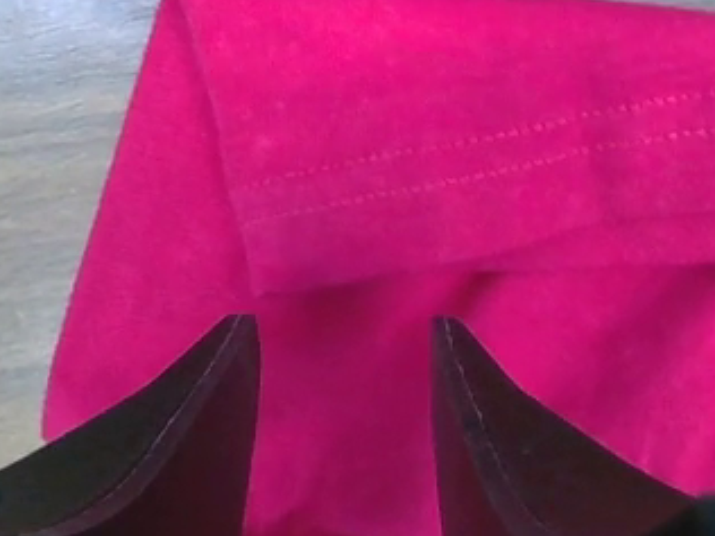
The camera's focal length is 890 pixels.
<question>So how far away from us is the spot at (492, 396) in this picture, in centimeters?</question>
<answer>10.6 cm, roughly.</answer>
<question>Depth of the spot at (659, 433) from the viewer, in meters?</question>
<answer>Looks like 0.170 m.</answer>
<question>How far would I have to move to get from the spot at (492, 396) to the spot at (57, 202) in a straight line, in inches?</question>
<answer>Around 4.0 in, point to point.</answer>
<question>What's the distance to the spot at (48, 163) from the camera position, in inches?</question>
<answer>About 6.7 in.</answer>
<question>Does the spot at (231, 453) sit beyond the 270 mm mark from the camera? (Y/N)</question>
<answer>N</answer>
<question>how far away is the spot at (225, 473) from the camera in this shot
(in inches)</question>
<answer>That's 4.7 in.</answer>
